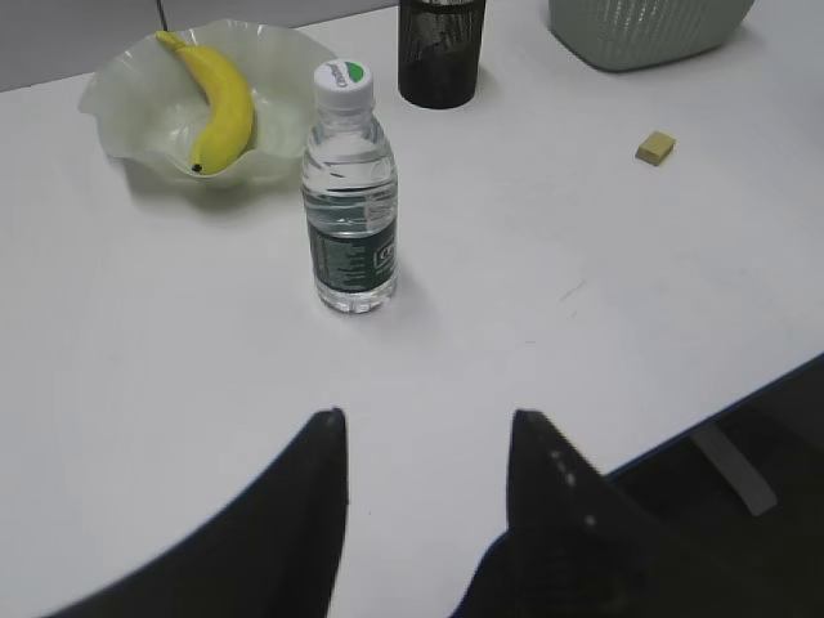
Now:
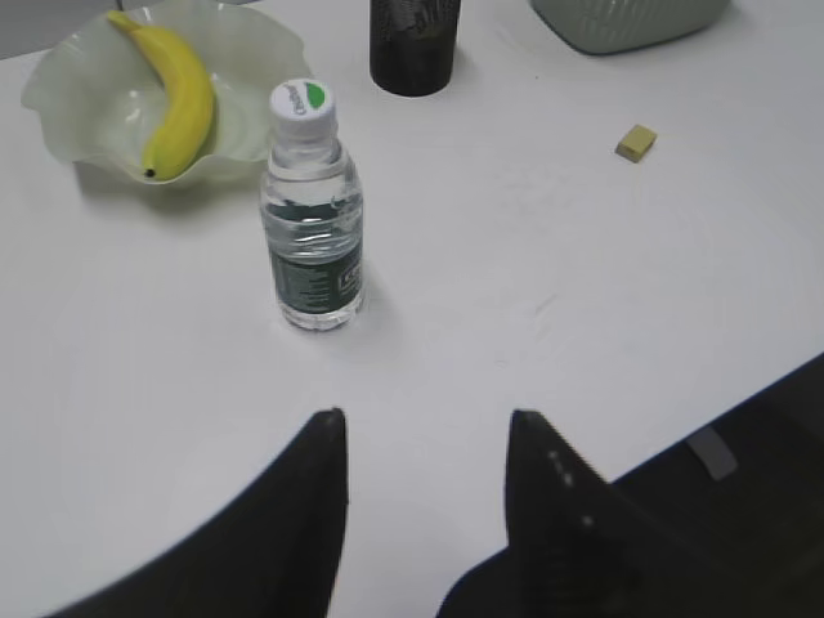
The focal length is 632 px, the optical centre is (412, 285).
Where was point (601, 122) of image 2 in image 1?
[620, 130]
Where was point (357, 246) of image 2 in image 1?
[392, 223]
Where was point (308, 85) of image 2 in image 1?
[348, 64]
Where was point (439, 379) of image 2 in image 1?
[469, 357]
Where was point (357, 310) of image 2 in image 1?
[390, 295]
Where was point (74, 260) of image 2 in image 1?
[122, 250]
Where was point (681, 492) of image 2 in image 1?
[713, 524]
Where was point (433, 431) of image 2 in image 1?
[464, 404]
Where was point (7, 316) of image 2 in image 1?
[59, 298]
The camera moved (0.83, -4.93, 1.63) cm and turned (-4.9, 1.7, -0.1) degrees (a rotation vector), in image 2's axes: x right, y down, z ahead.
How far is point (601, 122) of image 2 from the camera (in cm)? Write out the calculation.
Match in image 1: (620, 130)
Lens distortion: small
With the camera's turn undone = (620, 130) rotated by (4.9, -1.7, 0.1) degrees = (605, 73)
Shift in y = 73 - 122 = -49 px
Pixels from centre = 73 - 285 = -212 px
Depth = (focal length × move down - pixels from centre × move ahead) / shift = (632 × (-4.93) - (-212) × 1.63) / (-49) = (-3115.76 - (-345.56)) / (-49) = -2770.2 / (-49) = 56.5 cm
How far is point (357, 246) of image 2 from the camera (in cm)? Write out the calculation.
Match in image 1: (392, 223)
Lens distortion: small
With the camera's turn undone = (392, 223) rotated by (4.9, -1.7, 0.1) degrees = (373, 168)
Shift in y = 168 - 246 = -78 px
Pixels from centre = 168 - 285 = -117 px
Depth = (focal length × move down - pixels from centre × move ahead) / shift = (632 × (-4.93) - (-117) × 1.63) / (-78) = (-3115.76 - (-190.71)) / (-78) = -2925.05 / (-78) = 37.5 cm
